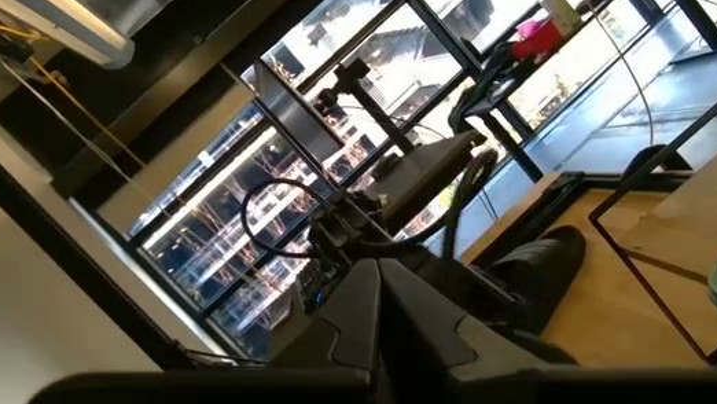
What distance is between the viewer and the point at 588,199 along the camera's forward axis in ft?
2.48

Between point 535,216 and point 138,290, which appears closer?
point 535,216

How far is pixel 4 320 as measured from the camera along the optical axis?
2739mm

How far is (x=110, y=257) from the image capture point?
3.22 m

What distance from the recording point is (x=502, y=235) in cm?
84.0

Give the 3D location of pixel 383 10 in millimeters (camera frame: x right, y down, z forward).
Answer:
(198, -1516, 3523)

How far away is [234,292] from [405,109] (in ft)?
6.65

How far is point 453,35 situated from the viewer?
362.3 cm

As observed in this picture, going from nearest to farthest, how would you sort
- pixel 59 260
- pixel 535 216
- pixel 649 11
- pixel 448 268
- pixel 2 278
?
pixel 448 268
pixel 59 260
pixel 535 216
pixel 2 278
pixel 649 11

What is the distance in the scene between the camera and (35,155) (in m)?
3.22

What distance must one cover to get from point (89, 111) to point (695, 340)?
3731 millimetres

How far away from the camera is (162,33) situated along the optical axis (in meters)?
3.25

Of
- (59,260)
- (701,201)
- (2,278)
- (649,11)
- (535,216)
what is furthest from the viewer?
(649,11)

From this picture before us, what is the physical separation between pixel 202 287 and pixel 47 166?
1.48m

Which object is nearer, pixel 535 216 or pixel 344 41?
pixel 535 216

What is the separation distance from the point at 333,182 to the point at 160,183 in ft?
4.40

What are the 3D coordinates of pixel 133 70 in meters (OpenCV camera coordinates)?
(-1.685, -0.983, 3.247)

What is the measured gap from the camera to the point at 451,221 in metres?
0.32

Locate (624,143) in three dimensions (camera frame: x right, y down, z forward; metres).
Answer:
(1.608, -0.354, 2.756)

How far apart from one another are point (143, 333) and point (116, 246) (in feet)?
9.89

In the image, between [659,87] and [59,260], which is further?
[659,87]

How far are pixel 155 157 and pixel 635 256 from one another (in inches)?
138.36

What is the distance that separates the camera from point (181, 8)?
10.671 ft
